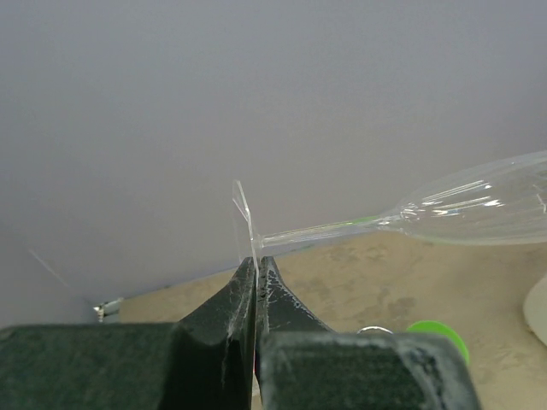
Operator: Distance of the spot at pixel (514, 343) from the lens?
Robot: 59.5 cm, roughly.
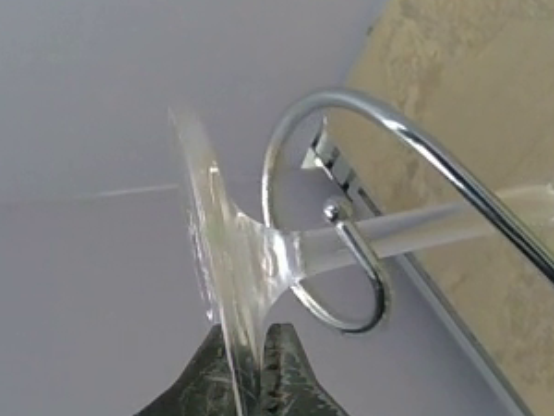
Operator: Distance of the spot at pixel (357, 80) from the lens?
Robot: 63.4 cm, roughly.
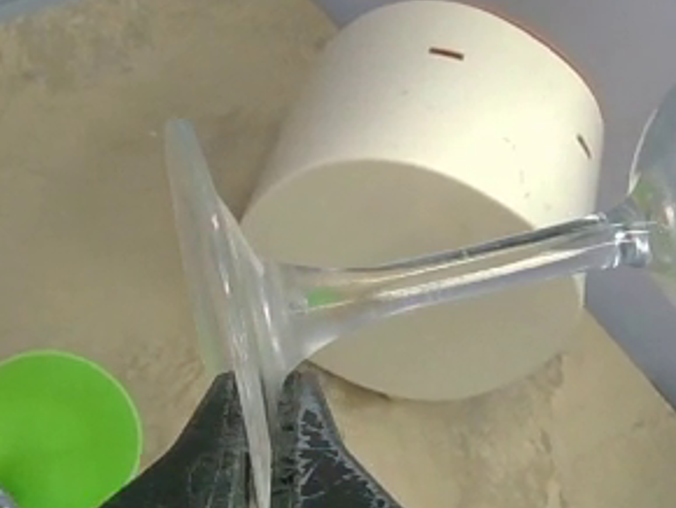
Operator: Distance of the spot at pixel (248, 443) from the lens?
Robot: 11.0 cm, roughly.
